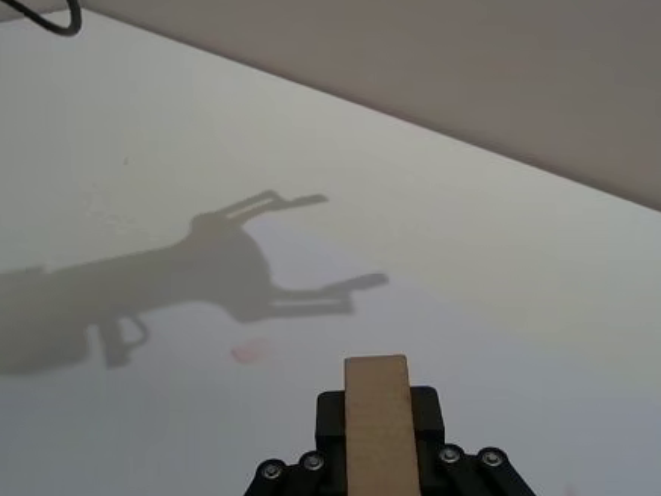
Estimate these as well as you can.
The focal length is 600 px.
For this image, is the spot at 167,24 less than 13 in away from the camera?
No.
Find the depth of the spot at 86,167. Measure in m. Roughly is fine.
Looks like 0.40 m.
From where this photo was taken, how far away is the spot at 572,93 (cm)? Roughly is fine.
40 cm.
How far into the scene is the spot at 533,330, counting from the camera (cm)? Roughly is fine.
30 cm from the camera.
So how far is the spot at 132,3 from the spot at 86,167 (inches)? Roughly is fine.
About 13 in, straight-line.
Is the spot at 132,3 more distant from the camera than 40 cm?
Yes.
